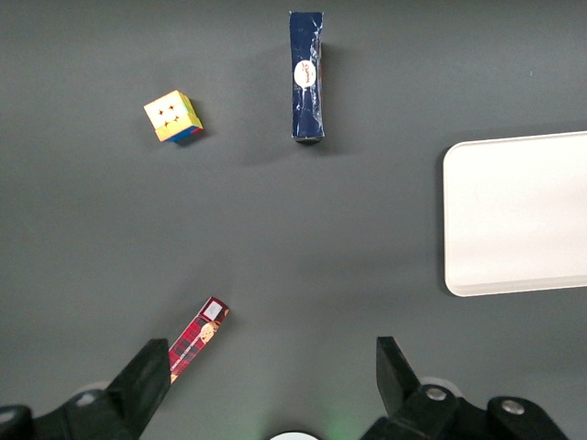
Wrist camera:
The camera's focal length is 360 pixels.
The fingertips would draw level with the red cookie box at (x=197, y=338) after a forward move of 368 millimeters.
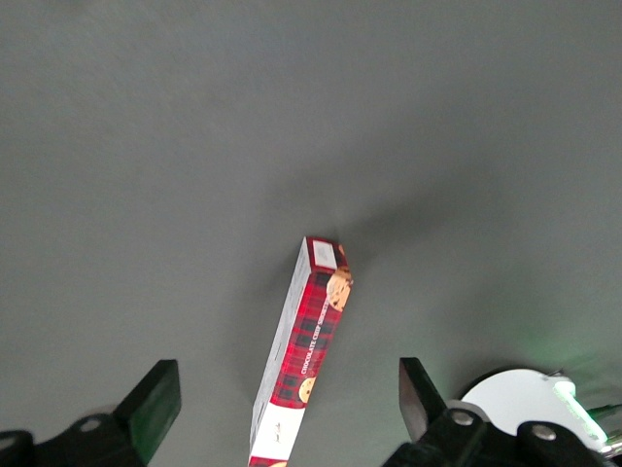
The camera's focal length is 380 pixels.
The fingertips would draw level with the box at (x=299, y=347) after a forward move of 171 millimeters.
